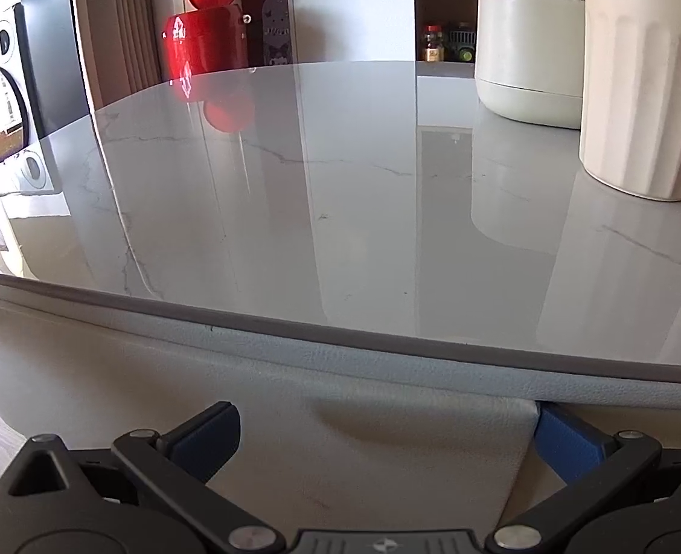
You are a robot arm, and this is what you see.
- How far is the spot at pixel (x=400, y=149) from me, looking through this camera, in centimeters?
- 24.9 centimeters
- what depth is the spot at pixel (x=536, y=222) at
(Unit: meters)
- 0.174 meters
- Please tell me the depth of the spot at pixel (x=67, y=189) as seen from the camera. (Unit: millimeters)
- 247 millimeters
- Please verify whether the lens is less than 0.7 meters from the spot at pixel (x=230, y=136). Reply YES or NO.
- YES
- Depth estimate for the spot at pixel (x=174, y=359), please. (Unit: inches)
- 6.1 inches
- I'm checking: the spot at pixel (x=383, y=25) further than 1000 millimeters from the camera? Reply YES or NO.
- YES
